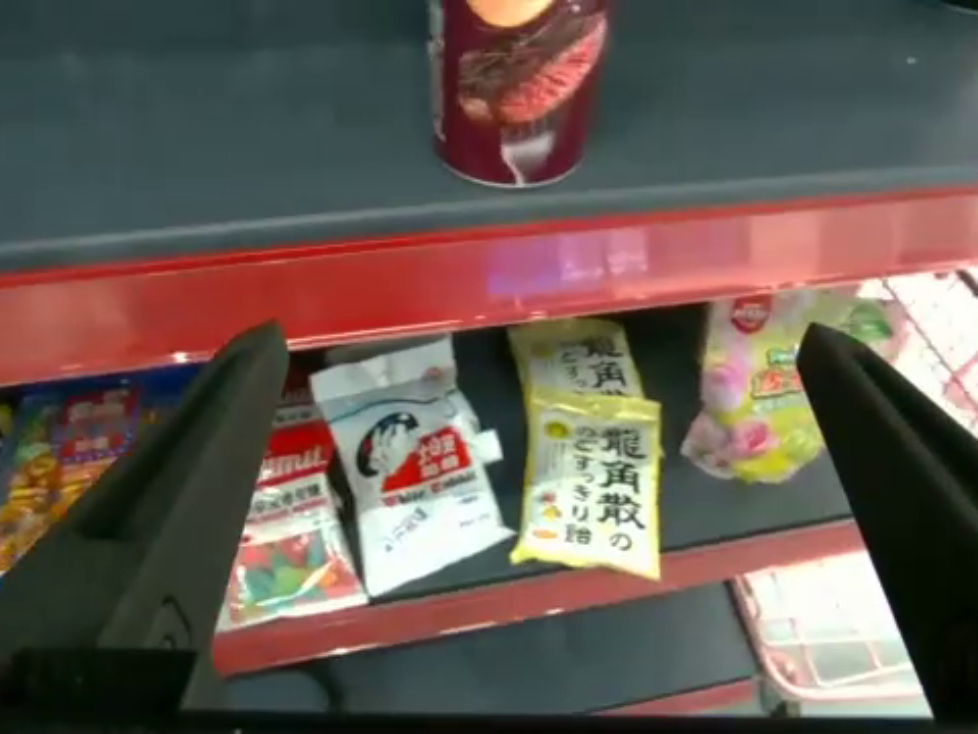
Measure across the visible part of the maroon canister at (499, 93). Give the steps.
Physical size ~ 6.0 cm
Opposite edges: (435, 93), (591, 93)
Size in pixels = 591 - 435 = 156 px
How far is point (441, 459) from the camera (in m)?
0.619
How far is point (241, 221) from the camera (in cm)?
24.8
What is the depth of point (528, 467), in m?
0.647
